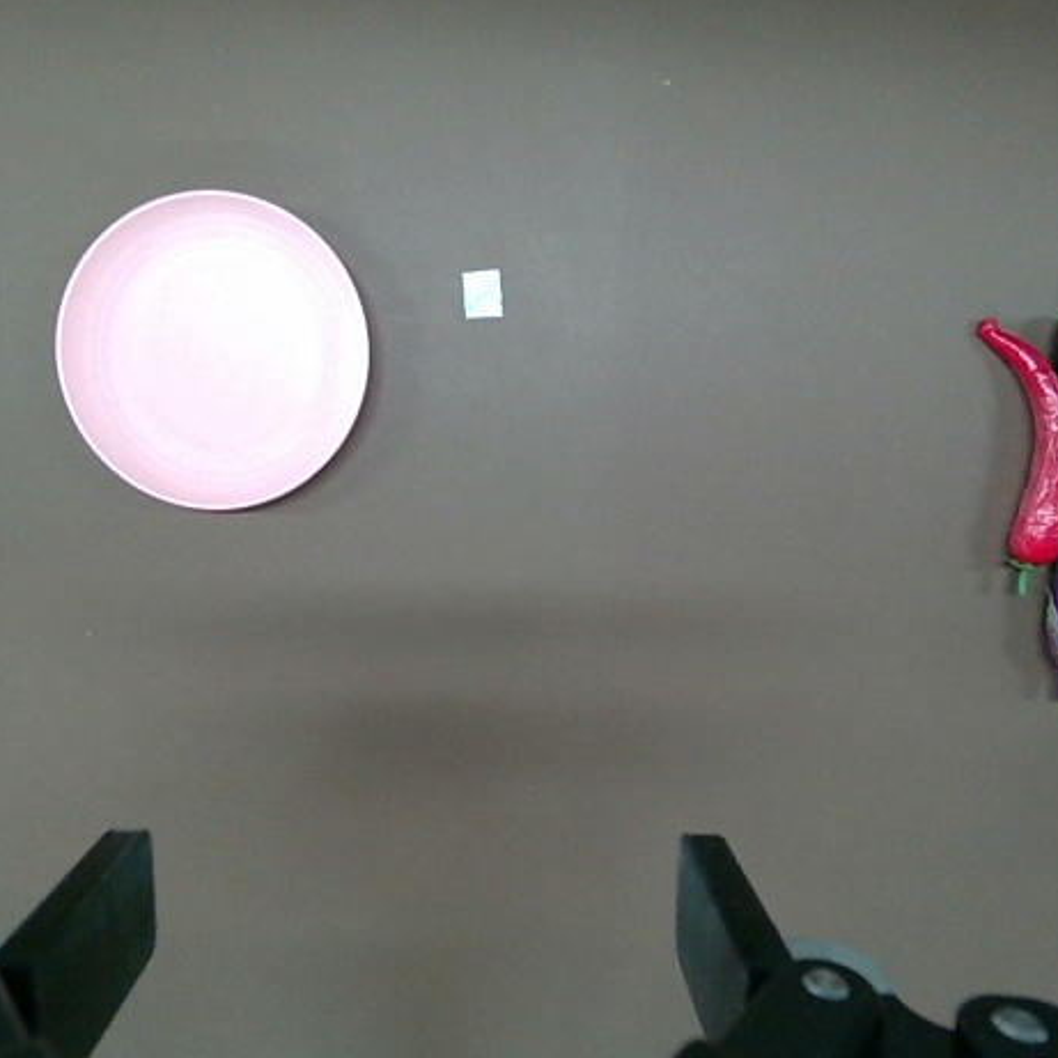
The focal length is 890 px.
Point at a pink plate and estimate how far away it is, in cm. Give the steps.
Pixel: (209, 333)
Edges: (212, 191), (212, 508)
Size in the image = 508 - 191 = 317 px
True size: about 19.7 cm
Distance = focal length * true size / size in the image = 890 * 19.7 / 317 = 55.3 cm
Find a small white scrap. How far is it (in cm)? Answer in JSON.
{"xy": [480, 283], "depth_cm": 57.0}
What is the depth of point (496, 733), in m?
0.598
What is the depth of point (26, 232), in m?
0.572
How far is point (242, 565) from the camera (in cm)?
59.1
